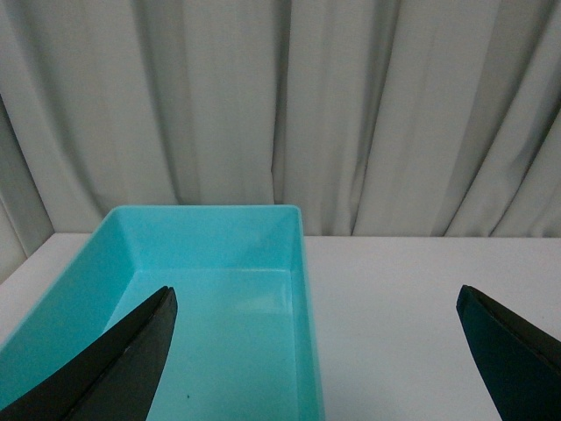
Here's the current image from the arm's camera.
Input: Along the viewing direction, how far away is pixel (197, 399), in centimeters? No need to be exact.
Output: approximately 33 cm
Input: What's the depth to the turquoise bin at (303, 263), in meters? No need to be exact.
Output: approximately 0.35 m
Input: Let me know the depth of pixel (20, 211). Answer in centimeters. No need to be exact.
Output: approximately 51 cm
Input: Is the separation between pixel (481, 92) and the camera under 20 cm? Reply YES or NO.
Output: NO
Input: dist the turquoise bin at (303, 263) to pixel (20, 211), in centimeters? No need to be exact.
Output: approximately 44 cm
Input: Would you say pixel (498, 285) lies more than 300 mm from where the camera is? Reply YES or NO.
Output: YES
